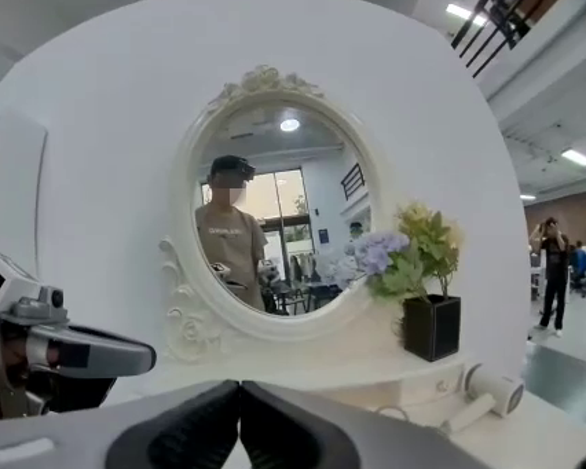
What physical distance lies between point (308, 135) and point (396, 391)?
66.5 cm

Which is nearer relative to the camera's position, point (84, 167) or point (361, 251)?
point (361, 251)

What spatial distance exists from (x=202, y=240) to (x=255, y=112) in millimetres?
398

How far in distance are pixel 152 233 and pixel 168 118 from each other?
1.204 ft

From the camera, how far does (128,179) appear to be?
514 millimetres

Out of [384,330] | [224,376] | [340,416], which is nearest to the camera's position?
[340,416]

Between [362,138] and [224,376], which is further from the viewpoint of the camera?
[362,138]

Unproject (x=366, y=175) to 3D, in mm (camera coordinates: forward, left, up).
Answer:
(562, -194, 156)

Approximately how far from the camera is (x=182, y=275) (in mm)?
445

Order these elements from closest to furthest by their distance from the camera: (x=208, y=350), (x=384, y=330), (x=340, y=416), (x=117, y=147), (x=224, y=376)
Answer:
(x=340, y=416)
(x=224, y=376)
(x=208, y=350)
(x=384, y=330)
(x=117, y=147)

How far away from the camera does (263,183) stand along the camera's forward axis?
22.82 inches

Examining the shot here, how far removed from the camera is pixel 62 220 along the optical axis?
482 millimetres

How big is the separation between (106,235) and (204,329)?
17.15 inches

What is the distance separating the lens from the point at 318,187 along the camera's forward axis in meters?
0.591

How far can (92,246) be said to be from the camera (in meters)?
0.473

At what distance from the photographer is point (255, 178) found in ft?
1.892

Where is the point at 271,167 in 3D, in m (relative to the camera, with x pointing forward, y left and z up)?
(0.589, 0.055, 0.190)

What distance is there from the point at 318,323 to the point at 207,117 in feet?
1.962

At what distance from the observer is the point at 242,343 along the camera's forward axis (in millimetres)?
435

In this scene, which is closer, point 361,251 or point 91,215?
point 361,251

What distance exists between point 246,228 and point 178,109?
0.444 m

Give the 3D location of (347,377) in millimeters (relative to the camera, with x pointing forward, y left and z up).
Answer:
(353, -120, -270)

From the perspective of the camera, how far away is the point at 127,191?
50.7cm
